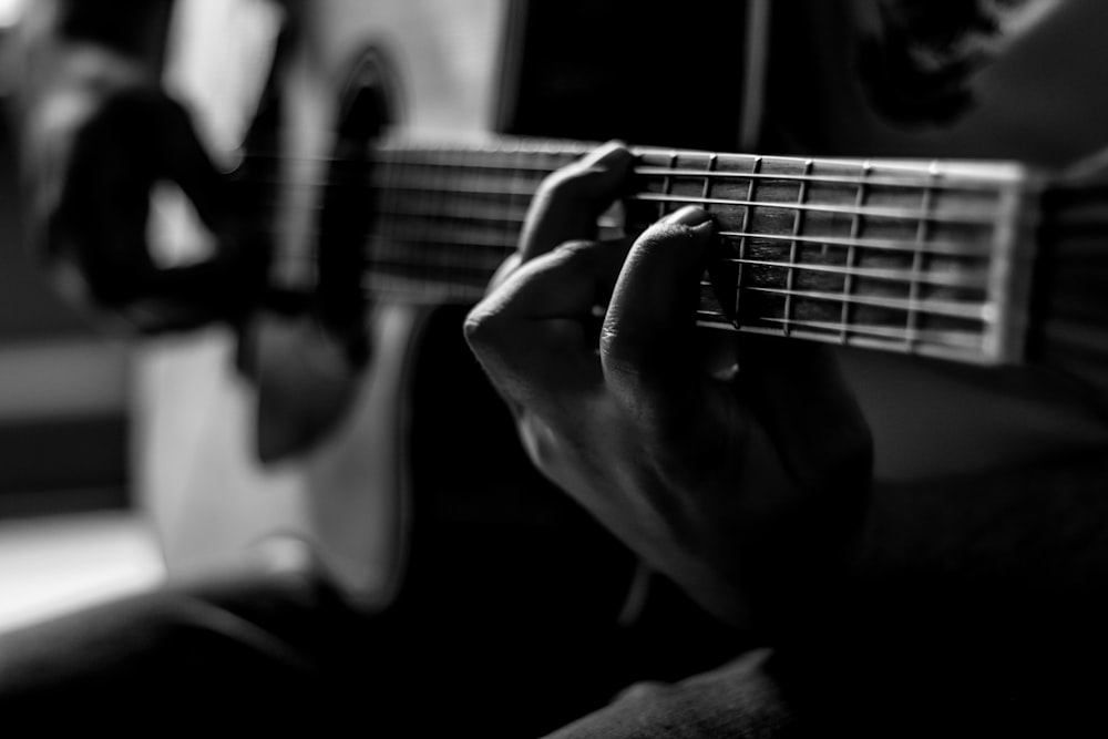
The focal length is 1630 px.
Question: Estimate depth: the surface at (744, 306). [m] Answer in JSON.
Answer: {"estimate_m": 0.465}

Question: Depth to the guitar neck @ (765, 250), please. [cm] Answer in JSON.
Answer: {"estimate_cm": 45.7}

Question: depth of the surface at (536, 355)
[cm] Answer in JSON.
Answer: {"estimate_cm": 49.7}

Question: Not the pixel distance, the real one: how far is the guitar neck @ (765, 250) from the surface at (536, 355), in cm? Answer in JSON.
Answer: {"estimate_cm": 8.1}

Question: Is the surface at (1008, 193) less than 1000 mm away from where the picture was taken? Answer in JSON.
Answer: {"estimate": true}

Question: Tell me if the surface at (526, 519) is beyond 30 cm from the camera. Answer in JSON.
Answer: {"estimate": true}

